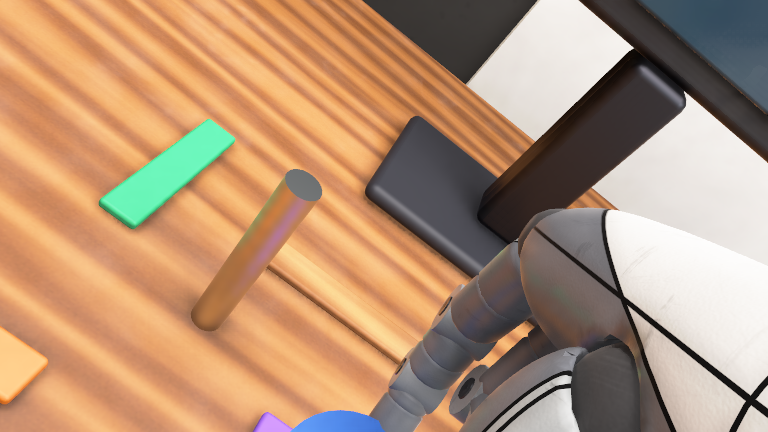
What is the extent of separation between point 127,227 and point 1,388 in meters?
0.13

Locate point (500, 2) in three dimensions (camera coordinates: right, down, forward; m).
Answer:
(0.372, -0.682, 1.904)

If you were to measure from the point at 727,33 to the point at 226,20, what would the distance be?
46.9cm

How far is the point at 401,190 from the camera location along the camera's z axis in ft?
1.91

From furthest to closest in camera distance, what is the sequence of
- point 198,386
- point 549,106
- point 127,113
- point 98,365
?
point 549,106 > point 127,113 > point 198,386 > point 98,365

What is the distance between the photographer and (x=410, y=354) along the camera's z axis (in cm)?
18.9

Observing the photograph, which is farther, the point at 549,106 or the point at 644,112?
the point at 549,106

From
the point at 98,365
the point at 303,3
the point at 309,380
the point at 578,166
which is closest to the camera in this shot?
the point at 98,365

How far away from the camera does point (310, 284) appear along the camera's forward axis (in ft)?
1.50

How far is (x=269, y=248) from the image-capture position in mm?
334

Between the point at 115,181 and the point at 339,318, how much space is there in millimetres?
190

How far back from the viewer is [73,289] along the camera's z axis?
1.176 ft

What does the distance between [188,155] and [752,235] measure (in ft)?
6.72

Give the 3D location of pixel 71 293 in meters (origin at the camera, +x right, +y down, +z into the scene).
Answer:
(-0.187, 0.046, 0.356)

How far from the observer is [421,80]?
80.5 cm

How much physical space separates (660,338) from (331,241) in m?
0.44

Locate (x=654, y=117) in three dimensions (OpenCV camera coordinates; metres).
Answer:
(0.231, -0.084, 0.508)

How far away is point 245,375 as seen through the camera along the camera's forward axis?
38.7 cm

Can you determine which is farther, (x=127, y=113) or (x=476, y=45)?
(x=476, y=45)

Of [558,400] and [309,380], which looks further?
[309,380]

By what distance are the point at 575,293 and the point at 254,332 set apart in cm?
34.1

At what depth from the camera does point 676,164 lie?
75.99 inches

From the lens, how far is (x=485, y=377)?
16.6cm
